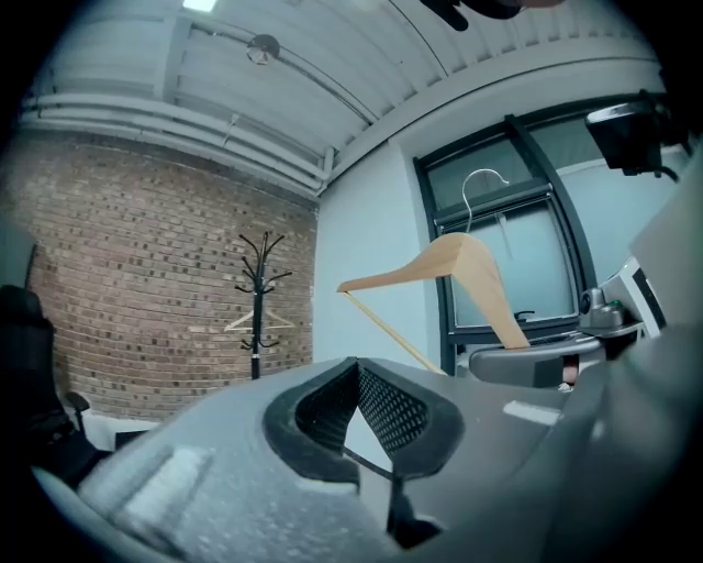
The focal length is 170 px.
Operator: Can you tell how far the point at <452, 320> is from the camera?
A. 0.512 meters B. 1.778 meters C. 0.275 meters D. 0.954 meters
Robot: D
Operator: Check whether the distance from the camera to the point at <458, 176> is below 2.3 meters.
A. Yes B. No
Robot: A
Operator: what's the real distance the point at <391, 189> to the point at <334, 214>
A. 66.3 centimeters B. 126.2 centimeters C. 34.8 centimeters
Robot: A
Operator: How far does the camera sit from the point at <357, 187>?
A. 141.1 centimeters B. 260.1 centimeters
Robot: A
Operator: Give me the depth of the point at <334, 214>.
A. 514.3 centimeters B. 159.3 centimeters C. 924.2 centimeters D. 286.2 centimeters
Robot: B
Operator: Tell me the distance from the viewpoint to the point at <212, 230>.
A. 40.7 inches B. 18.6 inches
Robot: A
